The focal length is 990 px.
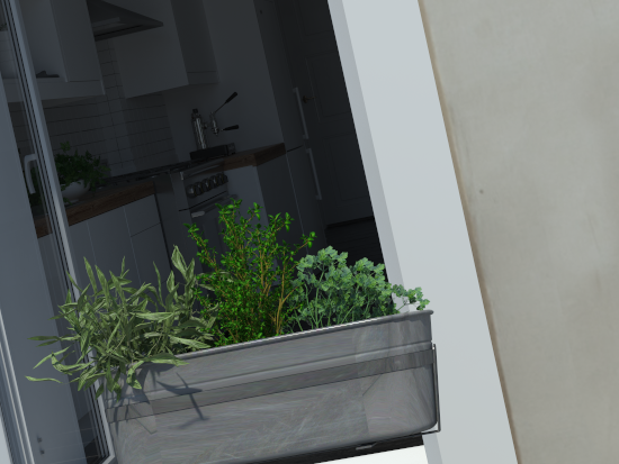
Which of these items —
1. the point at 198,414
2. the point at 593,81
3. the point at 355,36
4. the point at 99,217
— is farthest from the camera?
the point at 99,217

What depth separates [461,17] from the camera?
2.19 metres

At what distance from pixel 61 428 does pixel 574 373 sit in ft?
23.5

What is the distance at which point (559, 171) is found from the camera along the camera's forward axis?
221cm

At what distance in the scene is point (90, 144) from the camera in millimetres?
5481

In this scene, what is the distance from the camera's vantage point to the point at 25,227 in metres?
9.15

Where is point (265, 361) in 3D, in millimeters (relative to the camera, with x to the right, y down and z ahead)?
(-58, 170, 1368)

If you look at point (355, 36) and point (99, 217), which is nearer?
point (355, 36)

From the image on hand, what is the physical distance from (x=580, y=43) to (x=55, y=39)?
113 inches

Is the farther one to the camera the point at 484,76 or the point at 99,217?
the point at 99,217

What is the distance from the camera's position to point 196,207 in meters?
4.95

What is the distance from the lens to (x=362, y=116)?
8.15ft

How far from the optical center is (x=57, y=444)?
8954 millimetres

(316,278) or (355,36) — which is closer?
(355,36)

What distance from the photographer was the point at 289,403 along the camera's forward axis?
136 cm

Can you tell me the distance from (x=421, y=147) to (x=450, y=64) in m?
0.23

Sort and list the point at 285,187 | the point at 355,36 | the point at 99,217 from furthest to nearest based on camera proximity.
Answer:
1. the point at 285,187
2. the point at 99,217
3. the point at 355,36

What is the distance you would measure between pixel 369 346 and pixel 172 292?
0.27 meters

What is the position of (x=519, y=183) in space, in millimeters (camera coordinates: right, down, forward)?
(477, -108, 2232)

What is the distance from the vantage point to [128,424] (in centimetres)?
142

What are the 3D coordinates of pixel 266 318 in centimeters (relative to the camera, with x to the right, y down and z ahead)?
(-6, 12, 146)

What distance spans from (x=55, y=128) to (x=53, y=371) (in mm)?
4162

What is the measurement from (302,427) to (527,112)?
1.11 metres
